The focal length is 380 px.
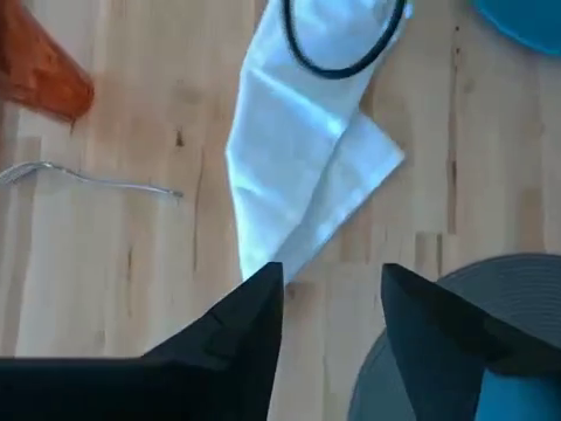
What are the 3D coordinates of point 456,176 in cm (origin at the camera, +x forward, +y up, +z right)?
(38.9, 3.6, 18.5)

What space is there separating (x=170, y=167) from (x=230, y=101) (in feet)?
0.316

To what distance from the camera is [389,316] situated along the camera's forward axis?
97 millimetres

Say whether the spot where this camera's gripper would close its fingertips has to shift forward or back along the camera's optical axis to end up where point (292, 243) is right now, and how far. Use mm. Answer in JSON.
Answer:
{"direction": "forward", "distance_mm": 279}

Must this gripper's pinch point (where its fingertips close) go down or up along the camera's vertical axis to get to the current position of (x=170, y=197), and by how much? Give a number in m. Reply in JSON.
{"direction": "up", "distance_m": 0.034}

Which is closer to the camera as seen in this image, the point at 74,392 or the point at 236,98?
the point at 74,392

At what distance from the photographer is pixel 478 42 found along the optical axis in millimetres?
406

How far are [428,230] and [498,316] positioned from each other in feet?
0.361

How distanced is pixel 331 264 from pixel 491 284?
0.539ft

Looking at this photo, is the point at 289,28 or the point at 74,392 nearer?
the point at 74,392

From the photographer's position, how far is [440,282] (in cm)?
37.6

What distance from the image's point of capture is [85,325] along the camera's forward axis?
0.387m

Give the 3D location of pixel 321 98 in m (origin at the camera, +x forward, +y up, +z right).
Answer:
(0.403, 0.119, 0.044)

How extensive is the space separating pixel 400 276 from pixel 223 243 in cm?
31.2

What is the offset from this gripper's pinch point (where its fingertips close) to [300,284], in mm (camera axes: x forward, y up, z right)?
(274, -55, 6)

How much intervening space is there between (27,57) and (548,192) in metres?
0.502

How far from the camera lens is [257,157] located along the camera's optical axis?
1.310ft

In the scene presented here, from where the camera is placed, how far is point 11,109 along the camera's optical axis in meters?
0.419

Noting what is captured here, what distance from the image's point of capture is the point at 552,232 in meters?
0.377

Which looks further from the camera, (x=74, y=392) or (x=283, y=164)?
(x=283, y=164)

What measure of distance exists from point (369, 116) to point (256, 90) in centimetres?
12.4

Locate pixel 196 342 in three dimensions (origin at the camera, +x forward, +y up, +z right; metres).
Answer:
(0.062, -0.021, -0.014)

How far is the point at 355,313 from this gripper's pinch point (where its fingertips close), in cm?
28.7

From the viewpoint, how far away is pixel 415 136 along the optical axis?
15.59 inches

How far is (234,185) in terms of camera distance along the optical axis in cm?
39.5
